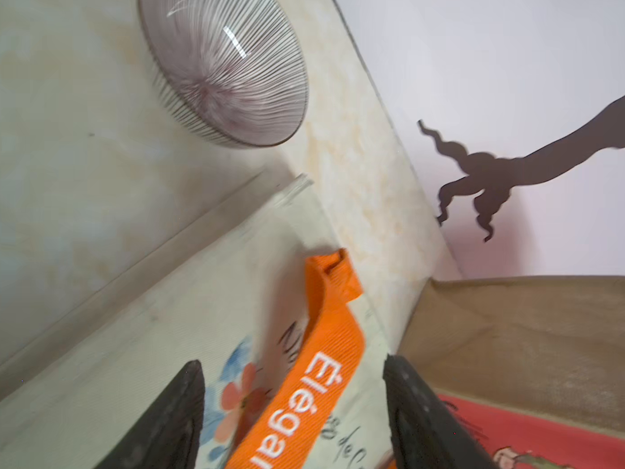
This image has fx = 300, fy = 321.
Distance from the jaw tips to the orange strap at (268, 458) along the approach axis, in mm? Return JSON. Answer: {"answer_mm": 29}
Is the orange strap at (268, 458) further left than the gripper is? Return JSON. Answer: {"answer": true}
